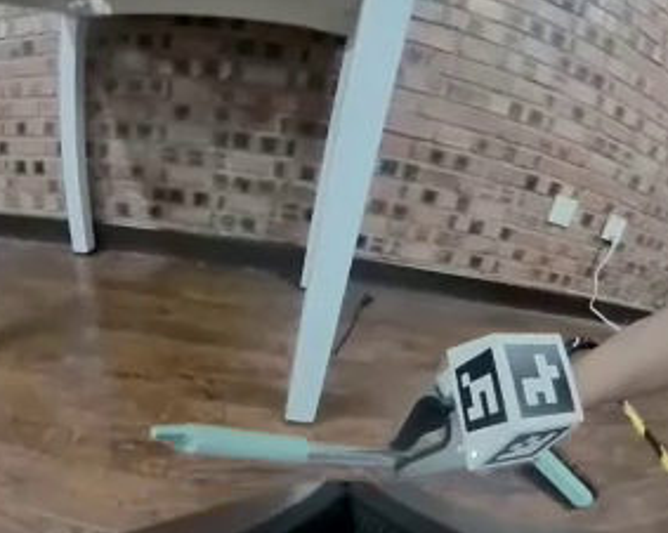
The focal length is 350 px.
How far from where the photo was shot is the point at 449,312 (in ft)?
3.56

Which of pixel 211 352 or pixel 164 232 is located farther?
pixel 164 232

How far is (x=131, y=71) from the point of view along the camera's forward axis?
85.1 cm

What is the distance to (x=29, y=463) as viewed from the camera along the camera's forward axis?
1.324 feet

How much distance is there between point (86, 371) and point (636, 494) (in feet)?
3.80

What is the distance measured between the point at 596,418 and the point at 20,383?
128.8cm

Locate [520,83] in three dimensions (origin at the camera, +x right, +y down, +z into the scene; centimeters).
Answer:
(52.2, -53.1, 90.3)

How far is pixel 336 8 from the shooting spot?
0.71m

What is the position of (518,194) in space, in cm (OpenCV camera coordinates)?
(57.2, -23.5, 104.3)

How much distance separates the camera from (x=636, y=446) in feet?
2.11

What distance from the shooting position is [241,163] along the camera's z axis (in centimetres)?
98.0

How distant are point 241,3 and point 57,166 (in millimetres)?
722

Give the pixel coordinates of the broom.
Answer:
(249, 446)

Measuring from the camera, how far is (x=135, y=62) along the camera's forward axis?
0.84 metres

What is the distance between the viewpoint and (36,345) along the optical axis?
24.67 inches

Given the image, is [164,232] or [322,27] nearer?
[322,27]

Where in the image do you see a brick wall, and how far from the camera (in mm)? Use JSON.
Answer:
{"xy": [605, 15], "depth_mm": 802}

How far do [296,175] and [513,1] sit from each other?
77.9 cm

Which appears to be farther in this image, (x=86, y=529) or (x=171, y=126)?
(x=171, y=126)
